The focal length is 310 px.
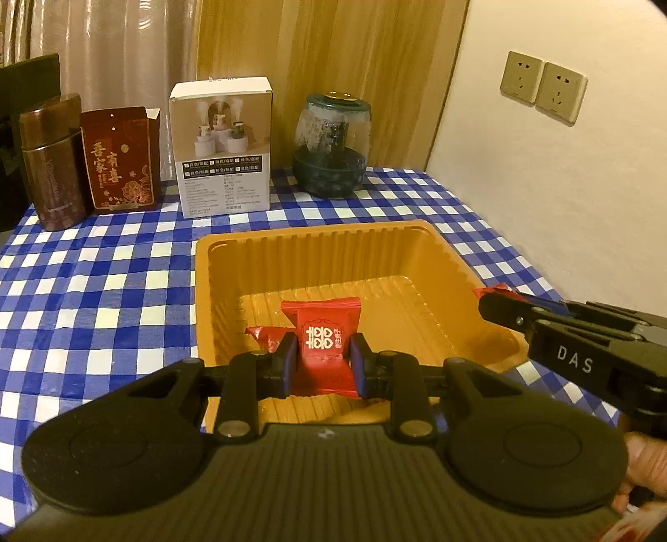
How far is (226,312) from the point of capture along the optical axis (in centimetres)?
27.8

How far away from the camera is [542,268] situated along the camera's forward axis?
1.435ft

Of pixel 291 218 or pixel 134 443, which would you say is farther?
pixel 291 218

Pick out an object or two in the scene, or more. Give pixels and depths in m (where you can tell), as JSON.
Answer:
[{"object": "red gift box", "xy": [119, 159], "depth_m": 0.353}, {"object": "white product box", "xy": [222, 146], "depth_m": 0.373}, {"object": "brown canister", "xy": [51, 167]}, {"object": "red snack packet", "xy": [321, 334], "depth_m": 0.146}, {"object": "orange plastic tray", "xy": [321, 247], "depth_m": 0.333}]

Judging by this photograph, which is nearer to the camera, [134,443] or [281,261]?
[134,443]

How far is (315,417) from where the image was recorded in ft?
0.766

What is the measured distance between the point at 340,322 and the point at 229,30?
0.479 meters

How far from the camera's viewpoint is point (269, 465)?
0.049m

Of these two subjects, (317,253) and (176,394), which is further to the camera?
(317,253)

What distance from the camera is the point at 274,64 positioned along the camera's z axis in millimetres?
435

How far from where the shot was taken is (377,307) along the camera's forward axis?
0.341 m

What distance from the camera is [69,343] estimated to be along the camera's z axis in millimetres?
229

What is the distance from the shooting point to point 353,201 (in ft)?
1.694

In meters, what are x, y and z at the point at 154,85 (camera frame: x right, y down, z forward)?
(-0.719, -0.748, 1.004)

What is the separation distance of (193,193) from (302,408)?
321 mm

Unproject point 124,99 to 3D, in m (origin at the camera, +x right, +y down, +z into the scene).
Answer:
(-0.860, -0.699, 0.984)

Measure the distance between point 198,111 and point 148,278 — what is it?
21.2 cm

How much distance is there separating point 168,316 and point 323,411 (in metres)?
0.182
